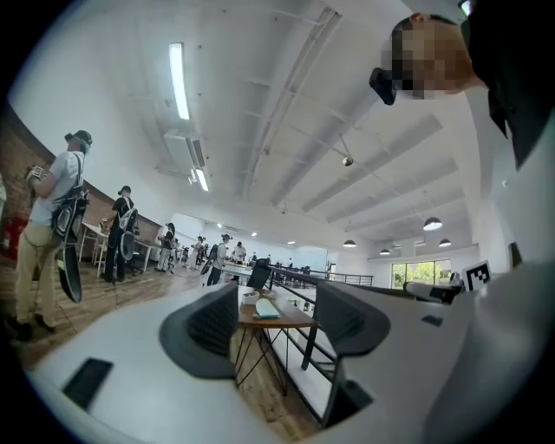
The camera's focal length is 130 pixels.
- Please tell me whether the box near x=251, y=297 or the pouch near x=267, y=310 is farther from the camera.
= box
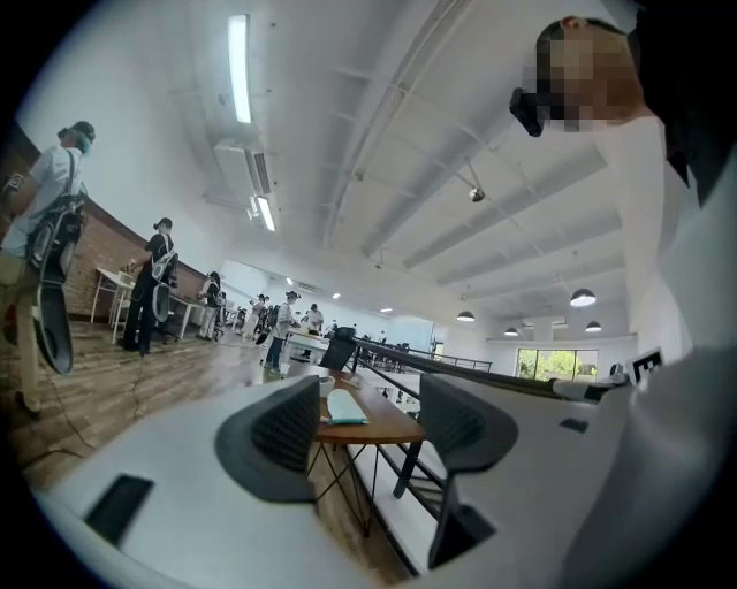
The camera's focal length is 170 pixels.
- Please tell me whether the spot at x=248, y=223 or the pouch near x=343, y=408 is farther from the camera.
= spot at x=248, y=223
